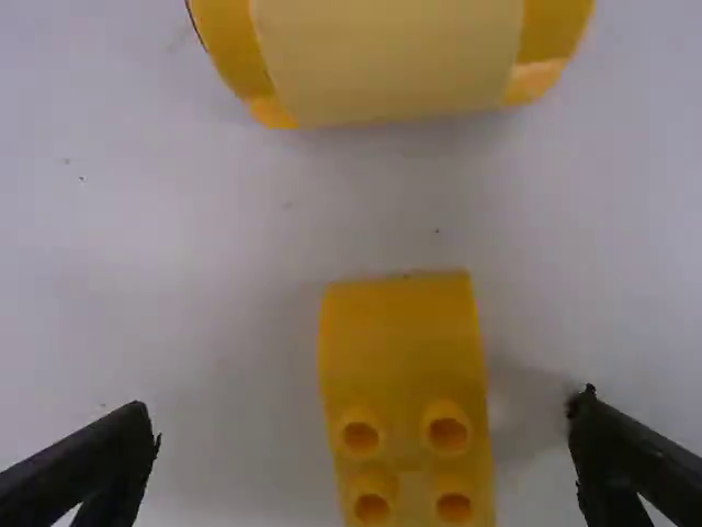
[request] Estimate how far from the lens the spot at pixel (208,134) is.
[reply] Approx. 9.6 cm
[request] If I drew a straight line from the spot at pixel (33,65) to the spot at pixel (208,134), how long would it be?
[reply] Approx. 4.4 cm
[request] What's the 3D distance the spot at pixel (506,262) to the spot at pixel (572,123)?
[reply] Approx. 3.1 cm
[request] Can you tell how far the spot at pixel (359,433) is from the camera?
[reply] Approx. 8.4 cm
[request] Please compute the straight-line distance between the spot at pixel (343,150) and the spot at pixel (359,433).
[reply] Approx. 5.8 cm
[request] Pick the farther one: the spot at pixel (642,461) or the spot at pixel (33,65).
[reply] The spot at pixel (33,65)
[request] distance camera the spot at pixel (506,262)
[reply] Approx. 9.4 cm
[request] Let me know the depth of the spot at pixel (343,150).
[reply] Approx. 9.3 cm
